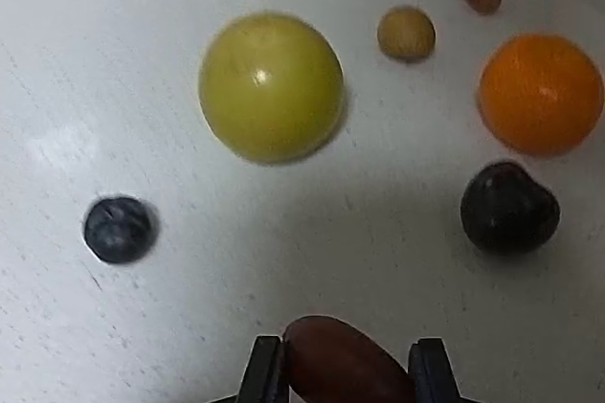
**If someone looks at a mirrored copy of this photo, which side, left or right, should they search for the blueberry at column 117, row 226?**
right

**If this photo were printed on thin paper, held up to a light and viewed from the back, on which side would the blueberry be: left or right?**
right

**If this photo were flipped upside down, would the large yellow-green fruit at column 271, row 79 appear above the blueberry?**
no

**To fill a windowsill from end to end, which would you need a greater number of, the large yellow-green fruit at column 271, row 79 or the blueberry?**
the blueberry

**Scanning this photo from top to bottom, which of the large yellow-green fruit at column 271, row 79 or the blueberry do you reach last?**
the blueberry

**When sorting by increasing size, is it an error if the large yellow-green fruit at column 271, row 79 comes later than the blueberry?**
no

